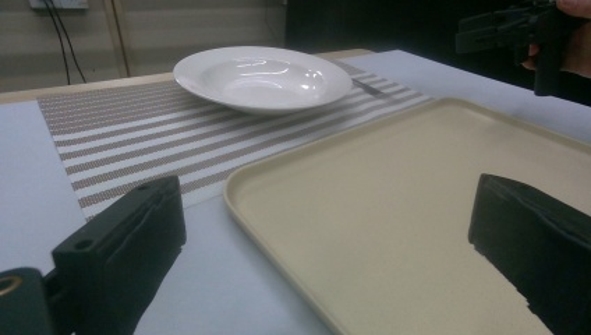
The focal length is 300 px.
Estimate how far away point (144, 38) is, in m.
1.34
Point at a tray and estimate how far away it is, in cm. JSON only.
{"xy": [351, 207], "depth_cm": 23.2}
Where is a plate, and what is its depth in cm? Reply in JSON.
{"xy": [259, 80], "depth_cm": 42.1}
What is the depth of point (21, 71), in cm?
109.4
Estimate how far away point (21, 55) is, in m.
1.07
